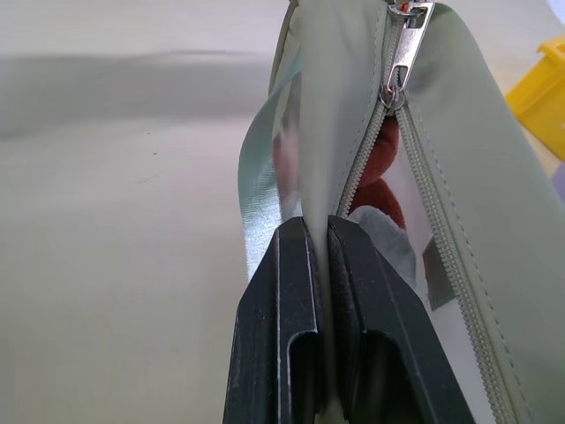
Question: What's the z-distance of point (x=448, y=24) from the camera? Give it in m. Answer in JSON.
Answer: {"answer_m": 0.116}

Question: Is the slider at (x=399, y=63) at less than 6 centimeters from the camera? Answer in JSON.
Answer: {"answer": false}

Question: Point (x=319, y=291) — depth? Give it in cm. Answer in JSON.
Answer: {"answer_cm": 6.6}

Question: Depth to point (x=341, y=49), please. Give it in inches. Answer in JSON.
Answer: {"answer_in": 4.1}

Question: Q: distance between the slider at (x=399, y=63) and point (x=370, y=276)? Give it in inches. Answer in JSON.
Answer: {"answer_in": 2.9}

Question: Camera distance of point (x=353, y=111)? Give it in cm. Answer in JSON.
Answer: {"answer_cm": 9.9}

